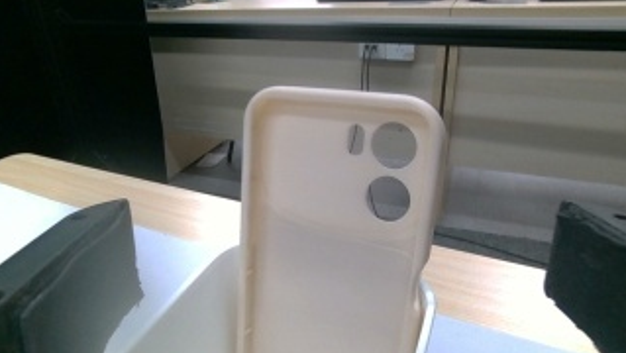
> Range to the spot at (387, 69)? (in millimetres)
roughly 1333 mm
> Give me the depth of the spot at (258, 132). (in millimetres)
roughly 181 mm
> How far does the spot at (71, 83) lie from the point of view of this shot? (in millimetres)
roughly 1448 mm
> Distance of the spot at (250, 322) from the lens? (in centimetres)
roughly 20.5 cm
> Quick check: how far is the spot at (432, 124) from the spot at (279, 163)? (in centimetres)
roughly 6.7 cm
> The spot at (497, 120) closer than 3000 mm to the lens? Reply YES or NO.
YES
